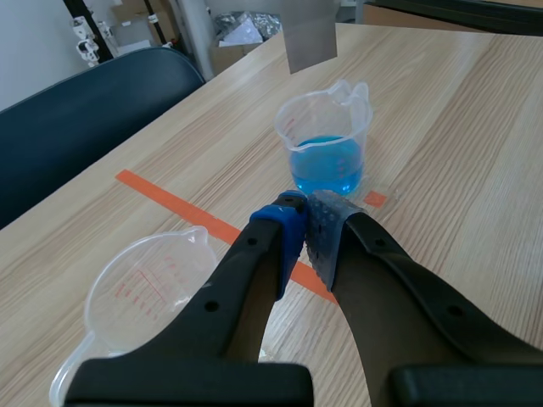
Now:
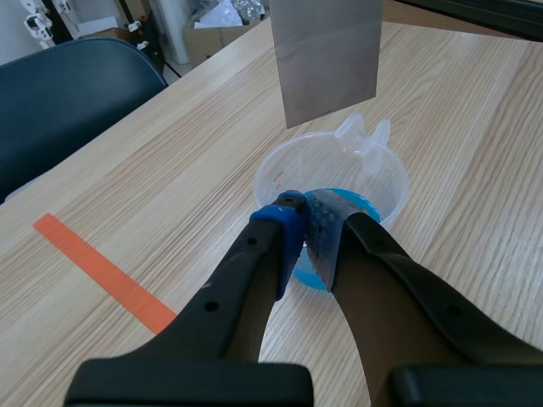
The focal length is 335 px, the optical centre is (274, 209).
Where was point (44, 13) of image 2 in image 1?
[92, 39]
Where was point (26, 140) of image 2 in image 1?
[101, 125]
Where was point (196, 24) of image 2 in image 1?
[220, 42]
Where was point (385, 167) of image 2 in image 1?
[361, 110]
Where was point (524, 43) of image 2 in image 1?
[490, 36]
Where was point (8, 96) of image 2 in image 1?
[90, 92]
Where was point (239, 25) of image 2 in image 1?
[260, 41]
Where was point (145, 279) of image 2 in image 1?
[199, 202]
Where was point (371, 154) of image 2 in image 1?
[352, 104]
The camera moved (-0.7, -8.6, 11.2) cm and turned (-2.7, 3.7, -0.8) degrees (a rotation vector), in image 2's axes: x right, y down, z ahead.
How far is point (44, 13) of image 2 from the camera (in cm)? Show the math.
Match in image 1: (92, 39)
Lens distortion: small
Without the rotation = (92, 39) rotated by (2.7, -3.7, 0.8) degrees = (60, 9)
Disparity in x = 60 - 44 = 16 px
Pixels from centre = 60 - 274 = -214 px
Depth = (focal length * move right - pixels from centre * move ahead) / disparity = (335 * (-0.7) - (-214) * 11.2) / 16 = (-234.5 - (-2396.8)) / 16 = 2162.3 / 16 = 135.1 cm
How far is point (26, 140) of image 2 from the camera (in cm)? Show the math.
Match in image 1: (101, 125)
Lens distortion: small
Without the rotation = (101, 125) rotated by (2.7, -3.7, 0.8) degrees = (71, 102)
Disparity in x = 71 - 26 = 45 px
Pixels from centre = 71 - 274 = -203 px
Depth = (focal length * move right - pixels from centre * move ahead) / disparity = (335 * (-0.7) - (-203) * 11.2) / 45 = (-234.5 - (-2273.6)) / 45 = 2039.1 / 45 = 45.3 cm
